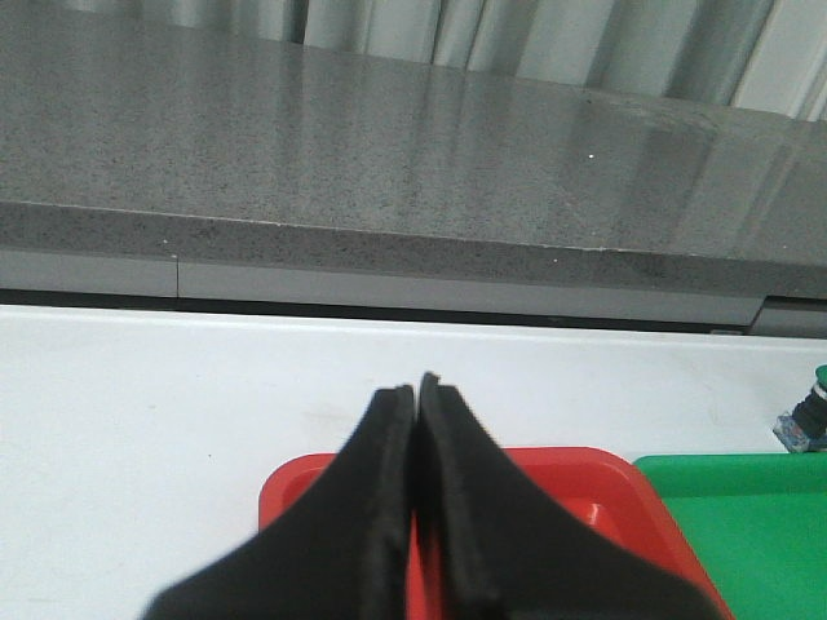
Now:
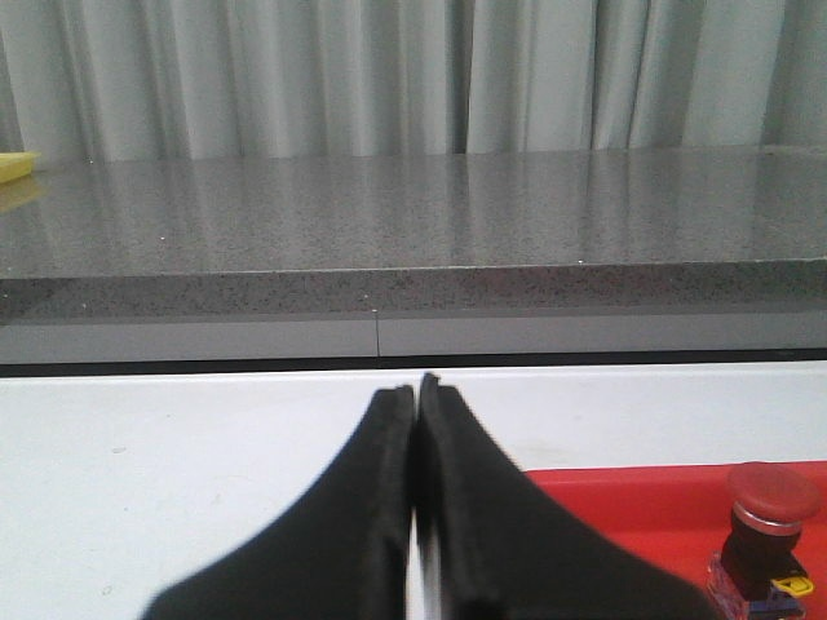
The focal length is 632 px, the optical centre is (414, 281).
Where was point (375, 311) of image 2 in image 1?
[174, 257]
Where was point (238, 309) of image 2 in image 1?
[10, 240]
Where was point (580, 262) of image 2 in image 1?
[392, 230]
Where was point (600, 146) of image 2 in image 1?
[440, 62]
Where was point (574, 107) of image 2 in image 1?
[419, 19]
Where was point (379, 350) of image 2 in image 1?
[174, 291]
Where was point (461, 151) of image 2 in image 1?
[298, 41]
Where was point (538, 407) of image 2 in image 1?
[333, 368]
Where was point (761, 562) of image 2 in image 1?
hidden
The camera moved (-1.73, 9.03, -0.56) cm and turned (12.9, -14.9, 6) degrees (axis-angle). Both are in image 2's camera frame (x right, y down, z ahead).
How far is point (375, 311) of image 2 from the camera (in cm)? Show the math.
In image 1: (174, 257)
Lens distortion: small
Corrected for the turn = (174, 257) rotated by (-12.9, 14.9, -6) degrees = (352, 414)
Parallax in y = 414 - 311 = 103 px
Pixels from centre = 414 - 281 = 133 px
Depth = (focal length × move down - pixels from centre × move ahead) / parallax = (632 × 9.03 - 133 × (-0.56)) / 103 = (5706.96 - (-74.48)) / 103 = 5781.44 / 103 = 56.1 cm
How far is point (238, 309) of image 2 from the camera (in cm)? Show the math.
In image 1: (10, 240)
Lens distortion: small
Corrected for the turn = (10, 240) rotated by (-12.9, 14.9, -6) degrees = (213, 411)
Parallax in y = 411 - 309 = 102 px
Pixels from centre = 411 - 281 = 130 px
Depth = (focal length × move down - pixels from centre × move ahead) / parallax = (632 × 9.03 - 130 × (-0.56)) / 102 = (5706.96 - (-72.8)) / 102 = 5779.76 / 102 = 56.7 cm
